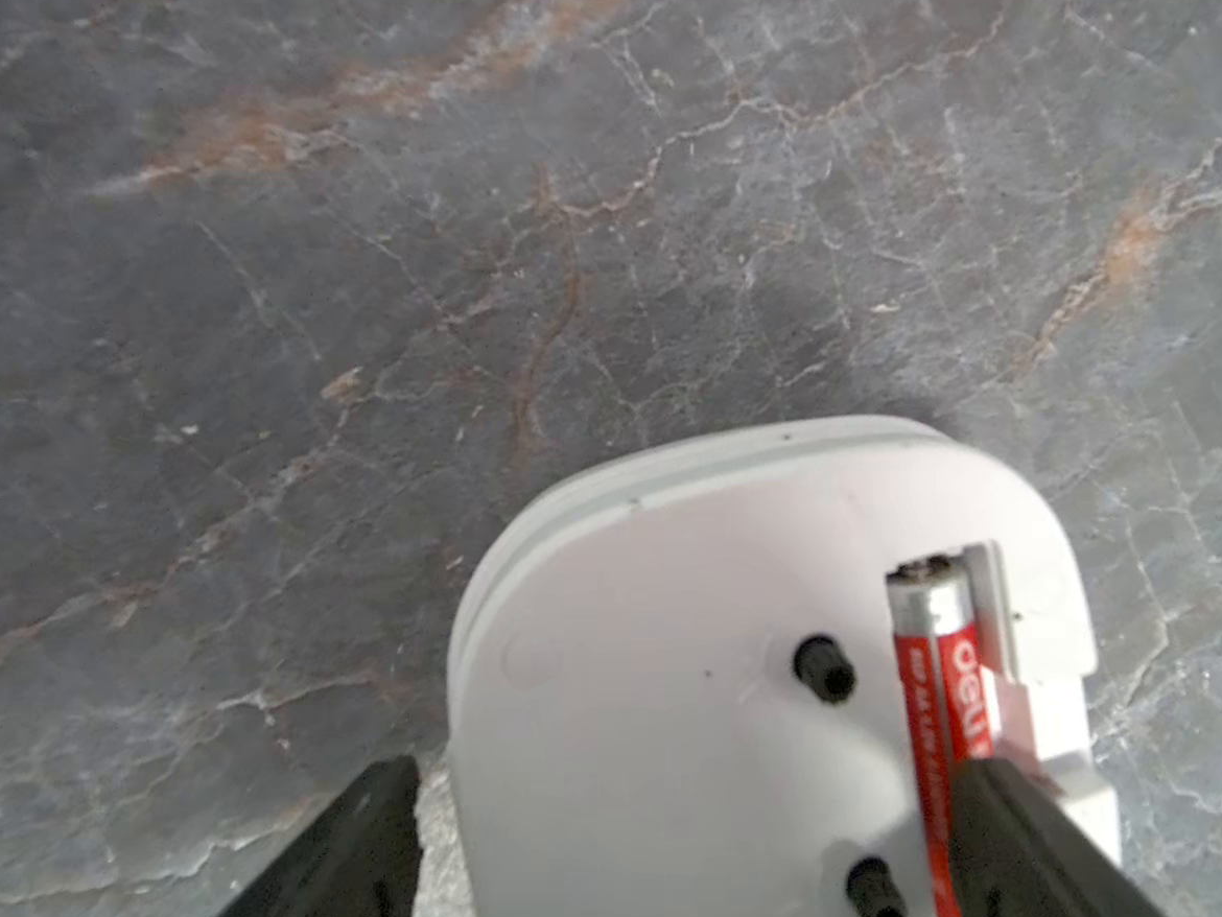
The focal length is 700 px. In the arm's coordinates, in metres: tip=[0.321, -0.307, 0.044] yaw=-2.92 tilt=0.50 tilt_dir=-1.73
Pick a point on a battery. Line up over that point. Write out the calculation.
Battery: at (936, 703)
Where the gripper would land: (673, 807)
Error right in the picture ≈ 0.034 m
Error up in the picture ≈ 0.014 m
Picture right, in the arm's axes = (cos(yaw), sin(yaw)) = (cos(-2.92), sin(-2.92)) = (-0.976, -0.220)
Picture up, in the arm's axes = (-sin(yaw), cos(yaw)) = (0.220, -0.976)
Move = error right × picture right + error up × picture up = 0.034 × (-0.976, -0.220) + 0.014 × (0.220, -0.976) = (-0.030, -0.021) m
Target = tip + move = (0.321, -0.307) + (-0.030, -0.021) = (0.291, -0.328) m
Length of the move = √((-0.030)² + (-0.021)²) = 0.037 m
Lined up before the move (within 0.02 m)? 0.037 ≥ 0.02, so no
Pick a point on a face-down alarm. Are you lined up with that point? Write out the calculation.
Face-down alarm: at (660, 669)
Where the gripper would land: (673, 807)
Error right in the picture ≈ -0.003 m
Error up in the picture ≈ 0.020 m
Picture right, in the arm's axes = (cos(yaw), sin(yaw)) = (cos(-2.92), sin(-2.92)) = (-0.976, -0.220)
Picture up, in the arm's axes = (-sin(yaw), cos(yaw)) = (0.220, -0.976)
Move = error right × picture right + error up × picture up = -0.003 × (-0.976, -0.220) + 0.020 × (0.220, -0.976) = (0.007, -0.019) m
Target = tip + move = (0.321, -0.307) + (0.007, -0.019) = (0.328, -0.326) m
Length of the move = √(0.007² + (-0.019)²) = 0.02025 m
Lined up (within 0.02 m)? 0.02025 ≥ 0.02, so no
